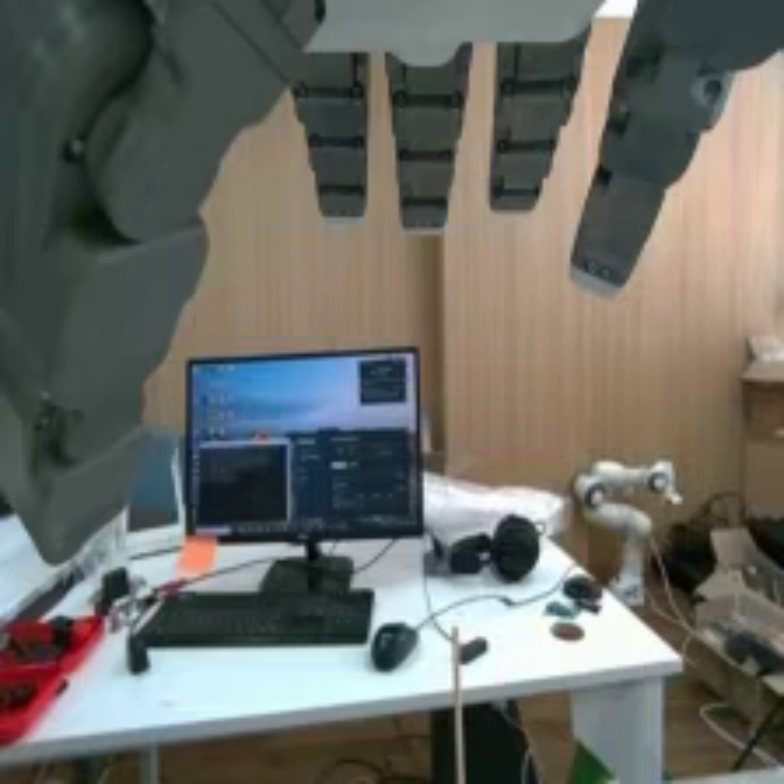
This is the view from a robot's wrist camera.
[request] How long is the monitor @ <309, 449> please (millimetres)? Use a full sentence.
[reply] In real life, the monitor @ <309, 449> is about 535 mm long.
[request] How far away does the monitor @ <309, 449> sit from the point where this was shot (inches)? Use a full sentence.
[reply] The monitor @ <309, 449> sits 43.3 in from the camera.
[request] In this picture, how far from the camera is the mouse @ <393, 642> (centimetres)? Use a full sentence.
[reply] The mouse @ <393, 642> appears at a camera distance of 80.7 cm.
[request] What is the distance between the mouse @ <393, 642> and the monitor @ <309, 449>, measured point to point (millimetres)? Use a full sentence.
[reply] The estimated distance from the monitor @ <309, 449> to the mouse @ <393, 642> is 413 mm.
